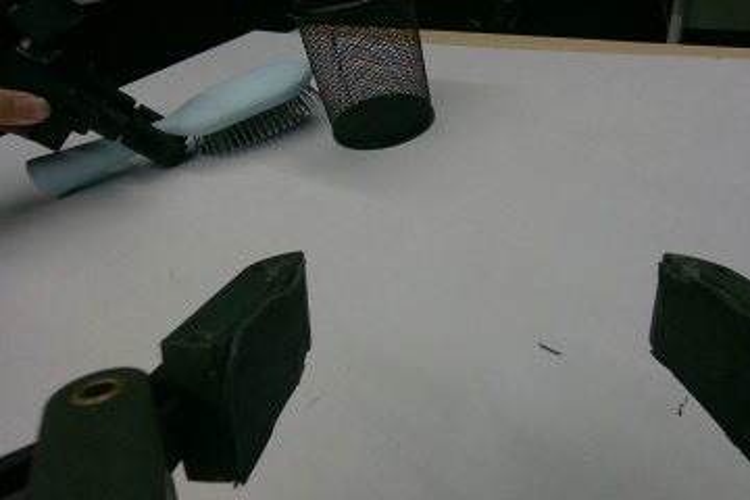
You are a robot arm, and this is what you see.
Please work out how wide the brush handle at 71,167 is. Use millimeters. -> 29
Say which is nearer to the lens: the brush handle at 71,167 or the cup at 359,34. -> cup
